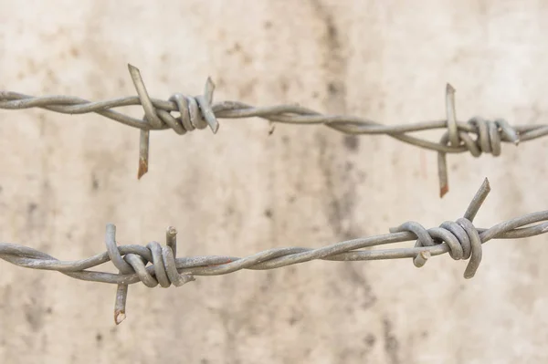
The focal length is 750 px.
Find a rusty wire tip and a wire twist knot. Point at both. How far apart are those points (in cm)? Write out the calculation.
Rusty wire tip: at (143, 153), depth: about 18.3 cm
Wire twist knot: at (164, 118), depth: about 18.6 cm
Difference across the image: about 1.0 cm
Depth difference = 18.6 - 18.3 = 0.3 cm
Straight-line distance = sqrt(difference across the image^2 + depth difference^2) = sqrt(1.0^2 + 0.3^2) = 1.0 cm
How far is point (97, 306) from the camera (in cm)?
24.4
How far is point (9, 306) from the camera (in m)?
0.241
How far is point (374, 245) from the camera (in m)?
0.165
